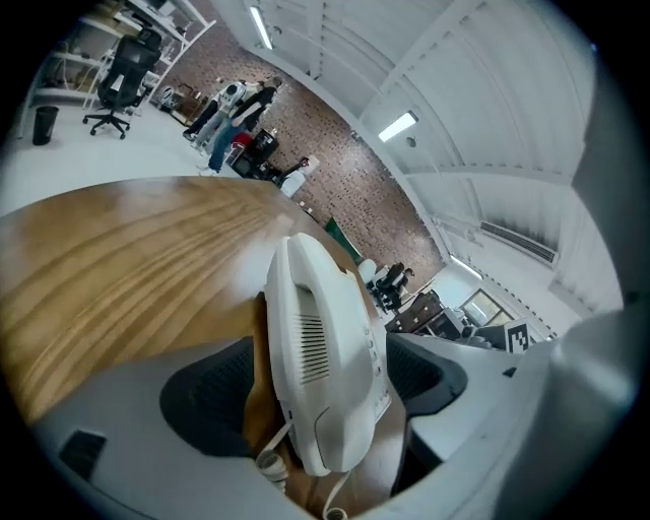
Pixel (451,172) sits 178.3 cm from the camera.
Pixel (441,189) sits 249.0 cm from the camera.
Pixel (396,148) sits 274.0 cm from the camera.
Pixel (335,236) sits 308.5 cm from the camera.
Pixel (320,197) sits 327.3 cm from the camera.
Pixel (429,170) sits 233.3 cm from the camera.
